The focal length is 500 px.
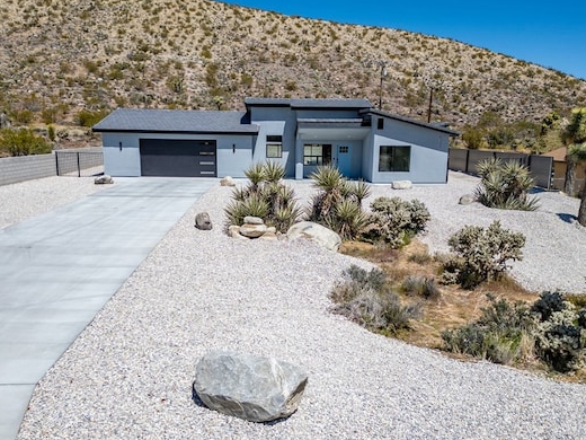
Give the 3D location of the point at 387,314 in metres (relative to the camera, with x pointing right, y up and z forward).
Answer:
(1.85, -1.86, 9.85)

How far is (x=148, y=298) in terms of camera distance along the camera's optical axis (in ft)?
30.3

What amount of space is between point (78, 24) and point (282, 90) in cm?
2796

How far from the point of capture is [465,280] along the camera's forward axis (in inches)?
519

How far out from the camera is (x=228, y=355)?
19.7 ft

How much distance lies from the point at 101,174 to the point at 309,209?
59.3 ft

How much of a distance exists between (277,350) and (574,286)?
9.97 meters

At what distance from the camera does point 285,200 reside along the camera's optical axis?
17.0 m

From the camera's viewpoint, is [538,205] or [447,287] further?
[538,205]

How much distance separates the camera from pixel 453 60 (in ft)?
216

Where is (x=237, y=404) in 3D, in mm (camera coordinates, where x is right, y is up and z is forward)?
(-629, -2076, 5571)

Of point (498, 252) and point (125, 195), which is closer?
point (498, 252)

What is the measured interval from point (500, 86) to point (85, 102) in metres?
46.5

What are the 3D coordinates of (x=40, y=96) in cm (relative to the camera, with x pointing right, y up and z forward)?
(-2407, 1173, 4721)

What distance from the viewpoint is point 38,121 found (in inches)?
1680

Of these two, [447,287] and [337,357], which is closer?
[337,357]

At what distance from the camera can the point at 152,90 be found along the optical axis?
5112 centimetres

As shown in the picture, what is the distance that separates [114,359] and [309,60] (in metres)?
58.0

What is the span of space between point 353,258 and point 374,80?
48.2 meters

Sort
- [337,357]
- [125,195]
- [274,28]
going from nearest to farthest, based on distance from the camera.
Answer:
[337,357]
[125,195]
[274,28]

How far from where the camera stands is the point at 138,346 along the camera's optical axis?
7.15m

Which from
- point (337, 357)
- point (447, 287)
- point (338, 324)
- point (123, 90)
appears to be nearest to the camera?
point (337, 357)

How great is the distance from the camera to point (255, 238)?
585 inches
